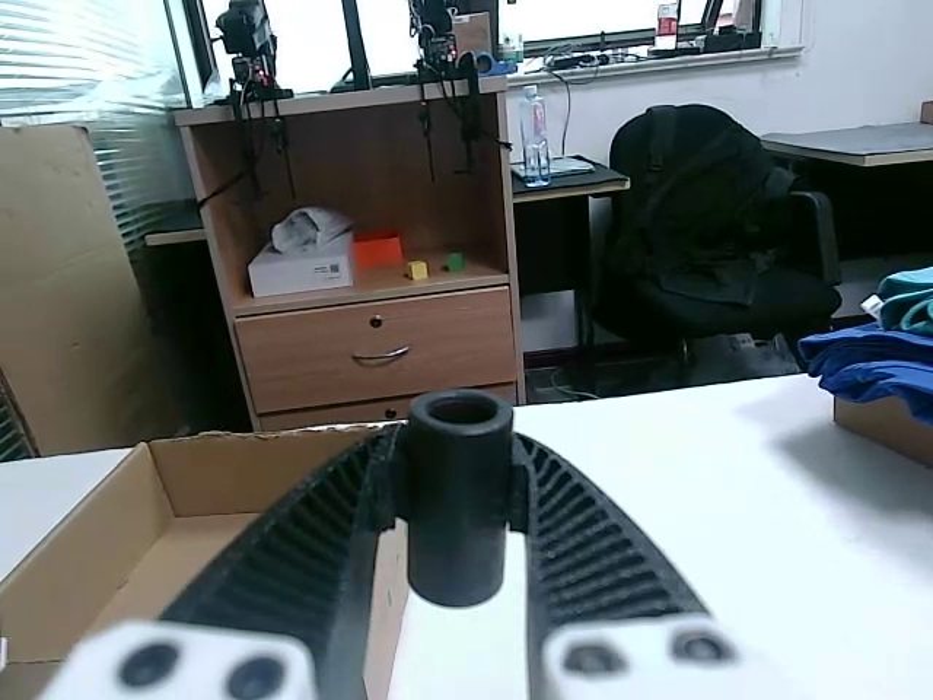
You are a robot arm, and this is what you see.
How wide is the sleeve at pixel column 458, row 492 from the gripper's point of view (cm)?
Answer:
2.0 cm
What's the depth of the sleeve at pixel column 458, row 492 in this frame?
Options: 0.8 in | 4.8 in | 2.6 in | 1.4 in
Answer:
4.8 in
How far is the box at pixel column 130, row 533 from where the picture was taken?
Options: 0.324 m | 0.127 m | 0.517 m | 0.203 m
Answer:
0.324 m
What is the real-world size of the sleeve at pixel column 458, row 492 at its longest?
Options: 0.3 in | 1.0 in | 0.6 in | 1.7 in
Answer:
1.7 in
